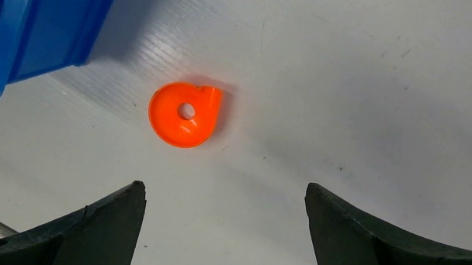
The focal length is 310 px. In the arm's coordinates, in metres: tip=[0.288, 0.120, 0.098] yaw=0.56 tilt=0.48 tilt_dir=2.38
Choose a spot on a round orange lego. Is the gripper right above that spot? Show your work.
Round orange lego: pixel (184, 115)
Where the gripper would land: (244, 129)
Offset right in the image ≈ -0.044 m
Offset up in the image ≈ 0.011 m
Image right, in the arm's axes = (cos(yaw), sin(yaw)) = (cos(0.56), sin(0.56)) = (0.847, 0.531)
Image up, in the arm's axes = (-sin(yaw), cos(yaw)) = (-0.531, 0.847)
Move = offset right × image right + offset up × image up = -0.044 × (0.847, 0.531) + 0.011 × (-0.531, 0.847) = (-0.043, -0.014) m
New position = tip + move = (0.288, 0.120) + (-0.043, -0.014) = (0.245, 0.106) m
Distance to move = √((-0.043)² + (-0.014)²) = 0.045 m
Lined up (within 0.02 m)? 0.045 ≥ 0.02, so no
